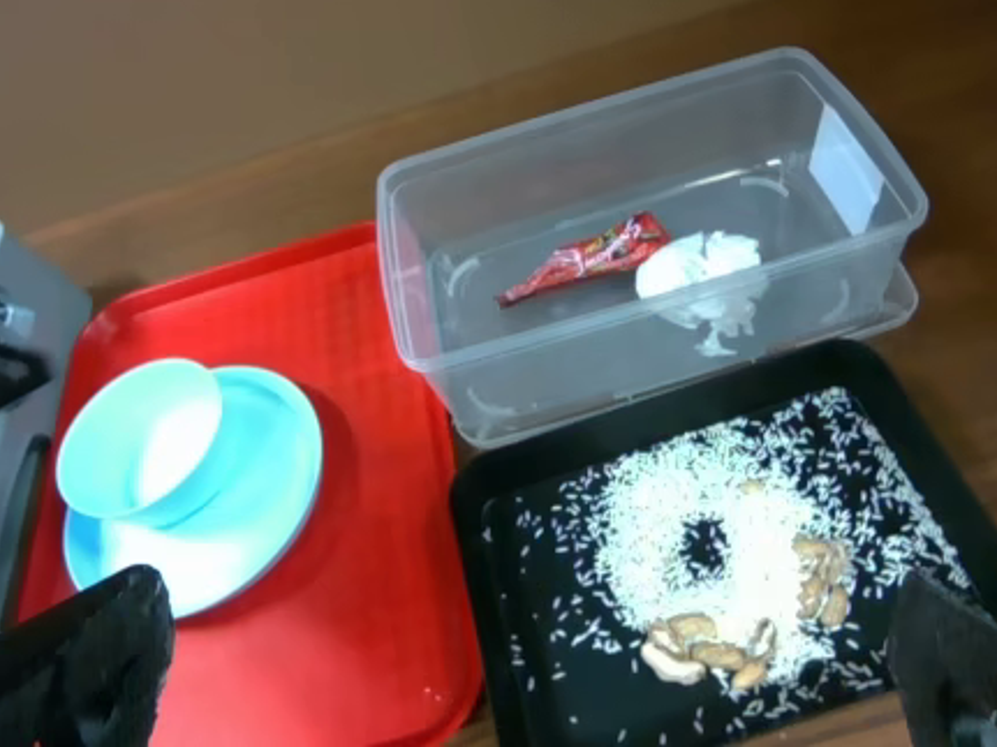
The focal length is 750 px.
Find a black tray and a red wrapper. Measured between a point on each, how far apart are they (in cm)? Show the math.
Black tray: at (607, 692), depth ≈ 39.7 cm
Red wrapper: at (616, 250), depth ≈ 55.2 cm
Gap in the image plane ≈ 25.1 cm
Depth gap = 55.2 - 39.7 = 15.5 cm
Straight-line distance = √(gap in the image plane² + depth gap²) = √(25.1² + 15.5²) = 29.5 cm
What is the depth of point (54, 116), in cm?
66.7
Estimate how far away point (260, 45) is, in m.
0.657
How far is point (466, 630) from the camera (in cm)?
43.0
